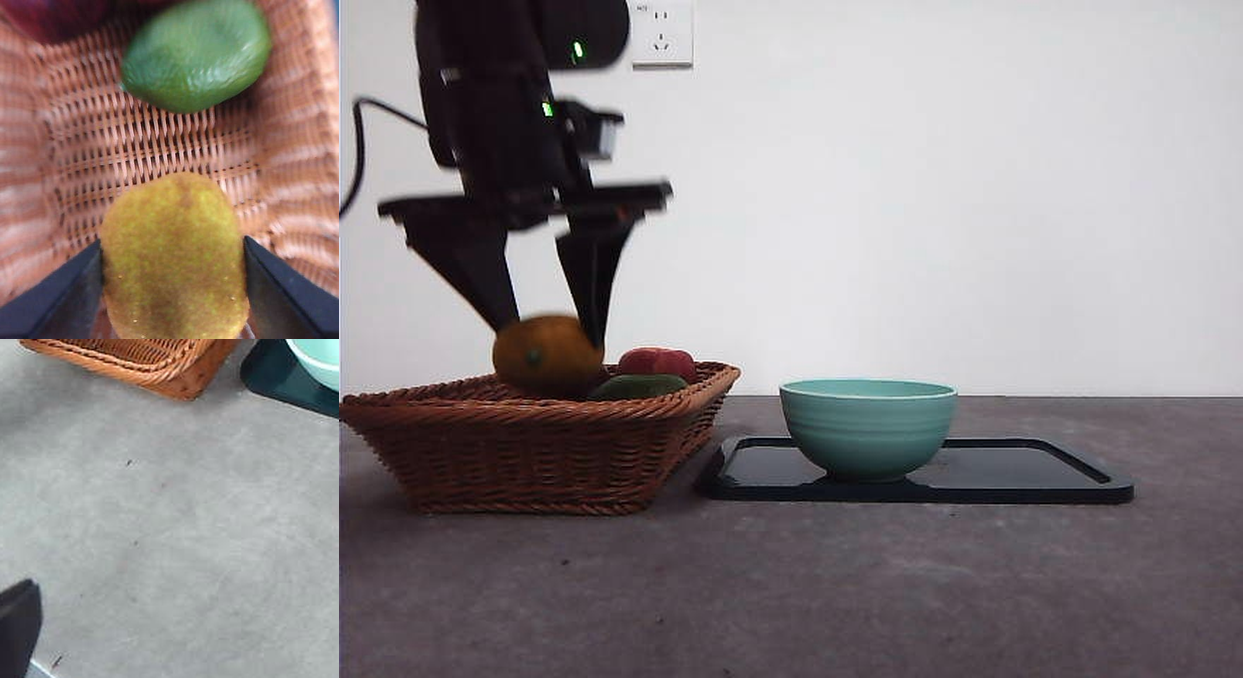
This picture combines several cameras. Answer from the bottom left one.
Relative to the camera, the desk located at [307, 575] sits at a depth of 15.7 in.
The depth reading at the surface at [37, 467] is 21.8 in.
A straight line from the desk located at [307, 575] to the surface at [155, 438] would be 7.2 in long.
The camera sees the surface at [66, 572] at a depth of 18.9 in.
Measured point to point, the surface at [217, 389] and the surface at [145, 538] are 5.6 in apart.
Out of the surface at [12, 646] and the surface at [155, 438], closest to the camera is the surface at [12, 646].
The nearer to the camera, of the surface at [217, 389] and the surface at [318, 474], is the surface at [318, 474].
